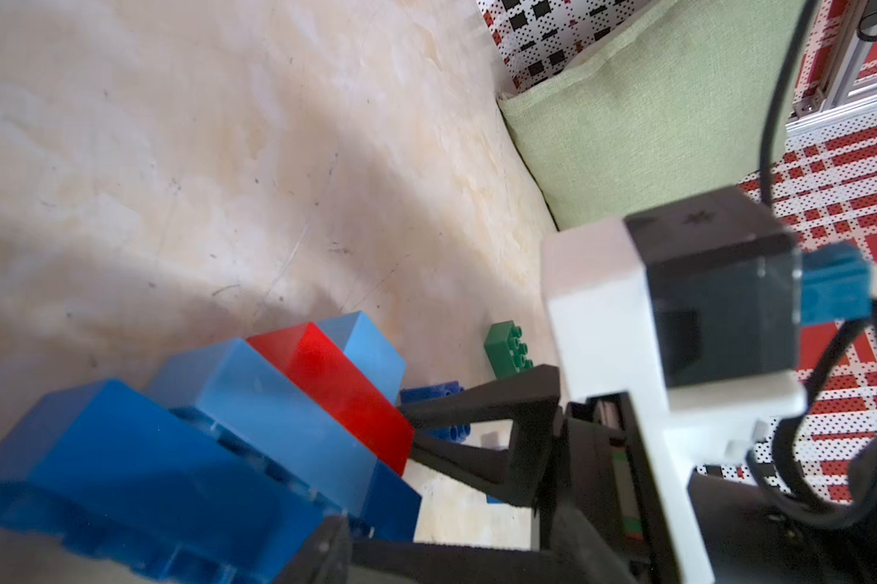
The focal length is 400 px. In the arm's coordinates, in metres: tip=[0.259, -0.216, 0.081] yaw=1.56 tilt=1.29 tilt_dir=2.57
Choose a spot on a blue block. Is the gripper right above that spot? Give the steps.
Blue block: at (101, 472)
Going straight down, the gripper lands at: (248, 533)
Error right in the image ≈ -0.057 m
Error up in the image ≈ 0.009 m
Image right, in the arm's axes = (cos(yaw), sin(yaw)) = (cos(1.56), sin(1.56)) = (0.011, 1.000)
Image up, in the arm's axes = (-sin(yaw), cos(yaw)) = (-1.000, 0.011)
Move = error right × image right + error up × image up = -0.057 × (0.011, 1.000) + 0.009 × (-1.000, 0.011) = (-0.010, -0.057) m
Target = tip + move = (0.259, -0.216) + (-0.010, -0.057) = (0.249, -0.273) m
Length of the move = √((-0.010)² + (-0.057)²) = 0.058 m
Lined up (within 0.02 m)? 0.058 ≥ 0.02, so no
